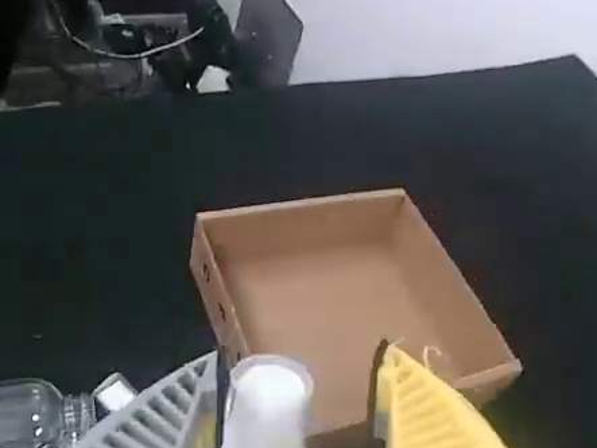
### How much farther than the box seen at x=342, y=301 is the spot at pixel x=487, y=150 from the camera?
Options: 30.5 centimetres | 58.8 centimetres | 15.8 centimetres
15.8 centimetres

### Estimate depth: the spot at pixel x=426, y=259.
Options: 20.9 centimetres | 45.0 centimetres | 9.7 centimetres
45.0 centimetres

### Determine whether the spot at pixel x=46, y=293 or the spot at pixel x=584, y=277 is closer to the camera.
Options: the spot at pixel x=46, y=293 | the spot at pixel x=584, y=277
the spot at pixel x=46, y=293

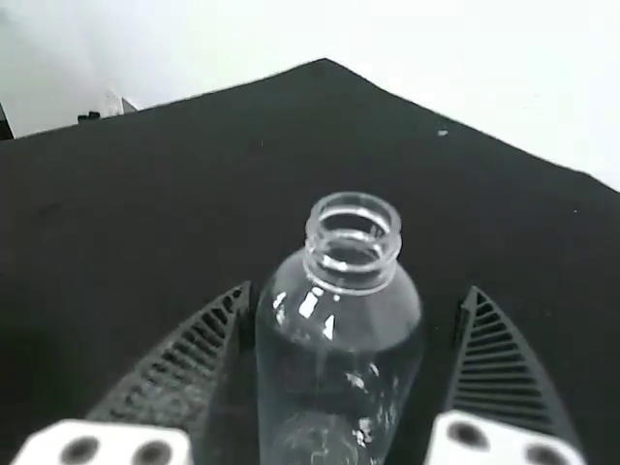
### How much farther than the spot at pixel x=112, y=219 is the spot at pixel x=469, y=24 from the camera?
Options: 5.2 centimetres | 9.7 centimetres | 18.2 centimetres | 2.8 centimetres
9.7 centimetres

### Estimate depth: the spot at pixel x=465, y=72.
Options: 80.3 centimetres | 20.1 centimetres | 10.0 centimetres | 40.2 centimetres
40.2 centimetres

### Determine whether the spot at pixel x=394, y=52 or the spot at pixel x=525, y=24 is closer to the camera.
Options: the spot at pixel x=394, y=52 | the spot at pixel x=525, y=24
the spot at pixel x=525, y=24

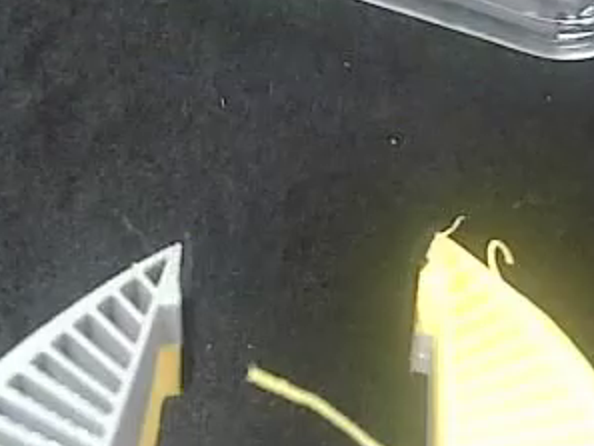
### How much farther than the spot at pixel x=163, y=311 is the spot at pixel x=585, y=187 from the camera?
Options: 15.2 centimetres | 7.0 centimetres | 3.2 centimetres | 33.1 centimetres
7.0 centimetres

### Estimate depth: the spot at pixel x=449, y=87.
Options: 25.7 centimetres | 36.1 centimetres | 18.3 centimetres
18.3 centimetres

### Determine whether the spot at pixel x=119, y=175 or the spot at pixel x=557, y=409 is closer to the camera.
Options: the spot at pixel x=557, y=409 | the spot at pixel x=119, y=175
the spot at pixel x=557, y=409

